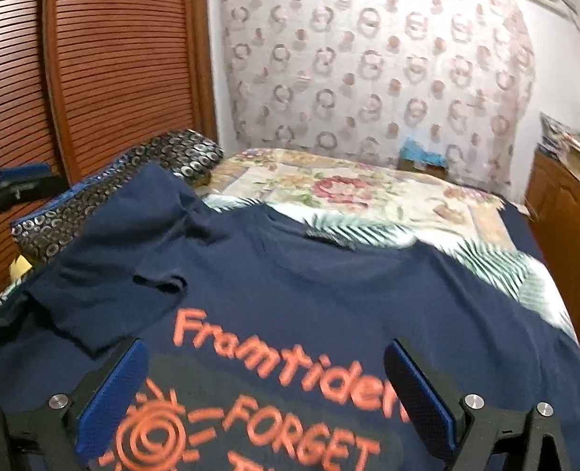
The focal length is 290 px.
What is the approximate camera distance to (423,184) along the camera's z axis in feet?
3.77

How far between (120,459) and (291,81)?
2082 millimetres

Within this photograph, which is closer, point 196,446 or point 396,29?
point 196,446

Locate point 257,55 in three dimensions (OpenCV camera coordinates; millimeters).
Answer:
(-209, -1281, 1786)

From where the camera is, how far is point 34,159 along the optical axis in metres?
0.57

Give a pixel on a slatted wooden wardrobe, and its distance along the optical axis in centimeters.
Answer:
[104,60], 67.8 centimeters

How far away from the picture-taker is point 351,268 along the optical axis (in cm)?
29.4

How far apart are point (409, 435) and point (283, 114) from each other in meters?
2.08

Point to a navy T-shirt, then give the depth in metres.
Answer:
(315,294), 0.261 metres

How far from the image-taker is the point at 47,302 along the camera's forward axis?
21.4cm

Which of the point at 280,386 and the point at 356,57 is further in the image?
the point at 356,57

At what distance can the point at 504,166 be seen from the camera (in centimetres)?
150.0

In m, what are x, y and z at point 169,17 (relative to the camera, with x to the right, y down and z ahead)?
(-0.459, -0.893, 0.861)

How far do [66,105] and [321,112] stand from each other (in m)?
1.58

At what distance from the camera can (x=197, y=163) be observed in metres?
0.40

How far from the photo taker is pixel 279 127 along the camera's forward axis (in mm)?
2028

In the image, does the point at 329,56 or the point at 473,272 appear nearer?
the point at 473,272

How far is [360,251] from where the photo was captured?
31.7 cm

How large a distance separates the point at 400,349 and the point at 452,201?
3.662 ft
